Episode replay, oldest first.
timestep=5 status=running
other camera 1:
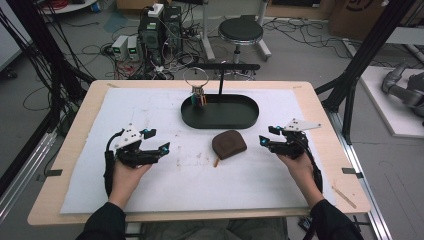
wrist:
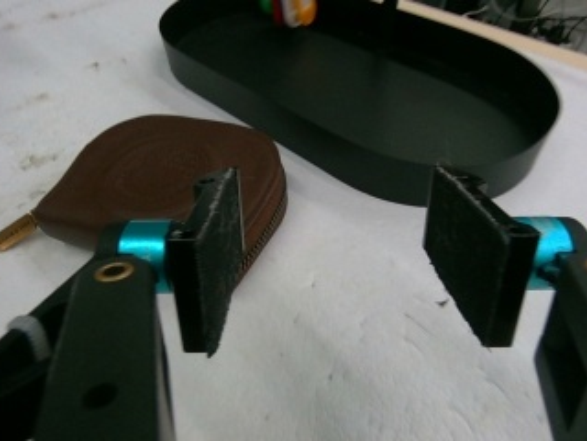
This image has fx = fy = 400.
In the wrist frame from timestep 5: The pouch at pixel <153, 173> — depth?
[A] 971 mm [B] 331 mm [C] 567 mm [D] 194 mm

D

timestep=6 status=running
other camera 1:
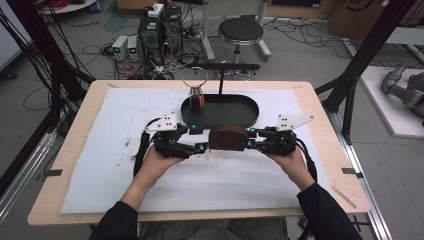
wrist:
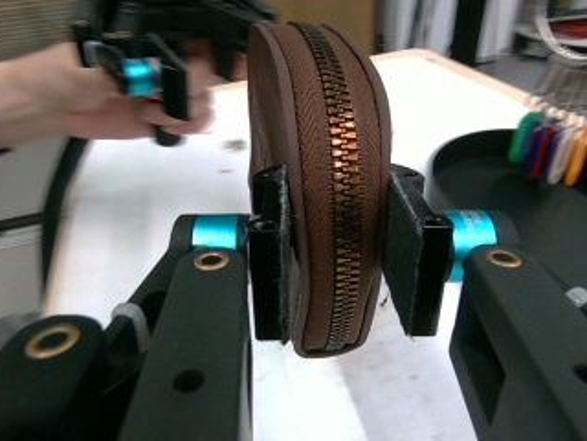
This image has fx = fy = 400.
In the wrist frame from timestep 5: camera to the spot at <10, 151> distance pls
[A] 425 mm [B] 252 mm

B

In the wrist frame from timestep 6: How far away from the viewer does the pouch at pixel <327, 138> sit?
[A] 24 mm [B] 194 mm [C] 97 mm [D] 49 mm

C

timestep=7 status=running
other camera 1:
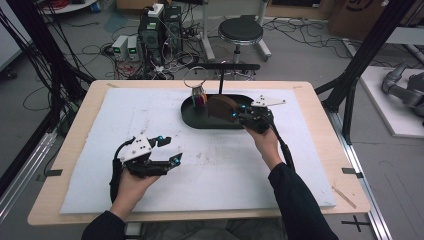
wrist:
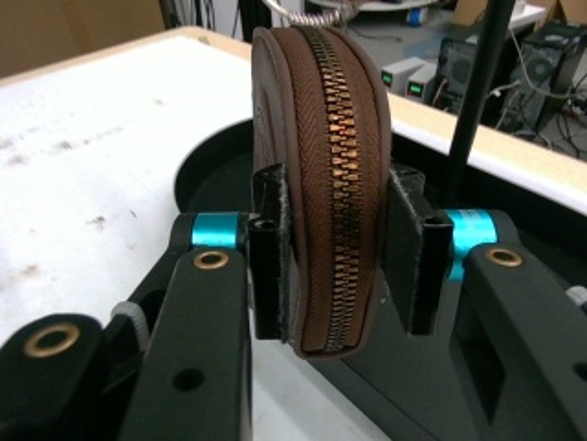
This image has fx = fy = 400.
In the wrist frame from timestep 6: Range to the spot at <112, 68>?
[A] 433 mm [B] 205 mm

B

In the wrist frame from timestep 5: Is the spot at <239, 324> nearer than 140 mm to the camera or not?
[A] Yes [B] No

B

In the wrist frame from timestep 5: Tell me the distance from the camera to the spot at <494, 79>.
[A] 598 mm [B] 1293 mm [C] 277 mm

C

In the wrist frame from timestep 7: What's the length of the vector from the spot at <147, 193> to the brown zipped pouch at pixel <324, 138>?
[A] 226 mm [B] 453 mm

A

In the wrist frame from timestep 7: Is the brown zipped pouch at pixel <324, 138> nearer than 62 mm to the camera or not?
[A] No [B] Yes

A

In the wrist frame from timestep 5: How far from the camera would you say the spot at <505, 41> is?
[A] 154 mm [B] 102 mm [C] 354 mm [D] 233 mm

C

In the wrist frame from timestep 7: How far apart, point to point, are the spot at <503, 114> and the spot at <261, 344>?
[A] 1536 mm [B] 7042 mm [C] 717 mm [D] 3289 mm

A

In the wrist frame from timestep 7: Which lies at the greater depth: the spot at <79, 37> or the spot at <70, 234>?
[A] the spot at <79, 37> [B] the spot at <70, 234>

A

